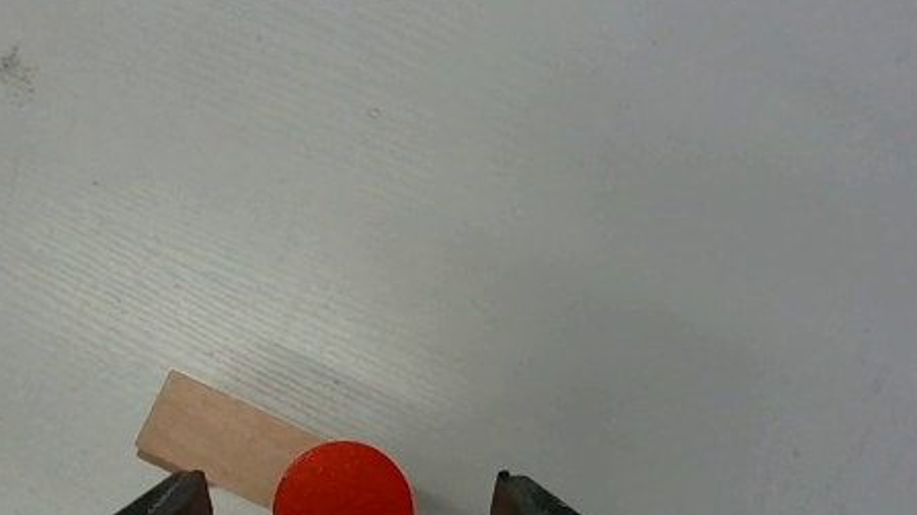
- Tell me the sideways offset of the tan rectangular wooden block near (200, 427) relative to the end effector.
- Left: 43 mm
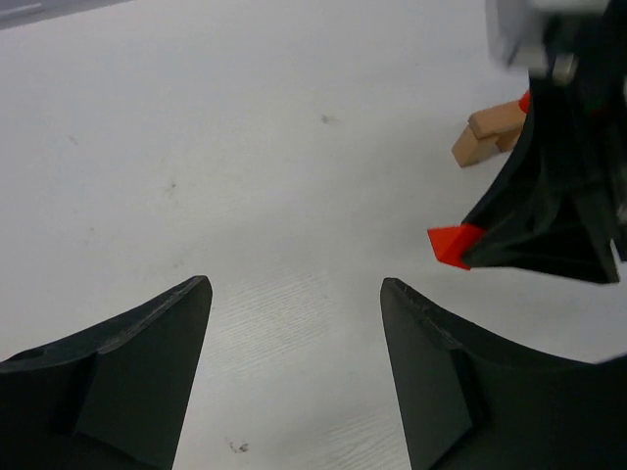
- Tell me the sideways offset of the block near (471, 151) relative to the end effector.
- Right: 177 mm
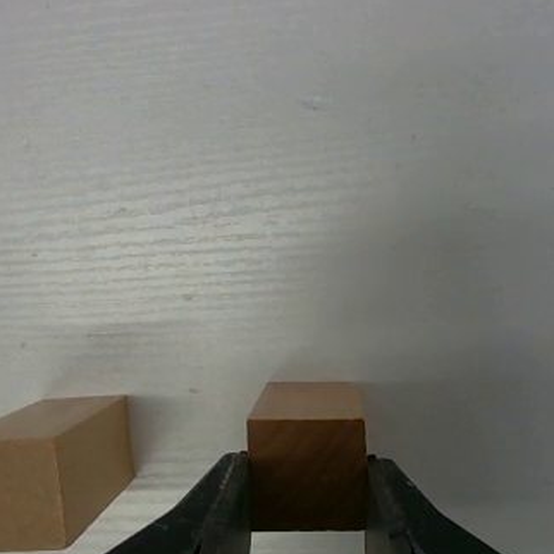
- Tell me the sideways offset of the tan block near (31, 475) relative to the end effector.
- Left: 57 mm
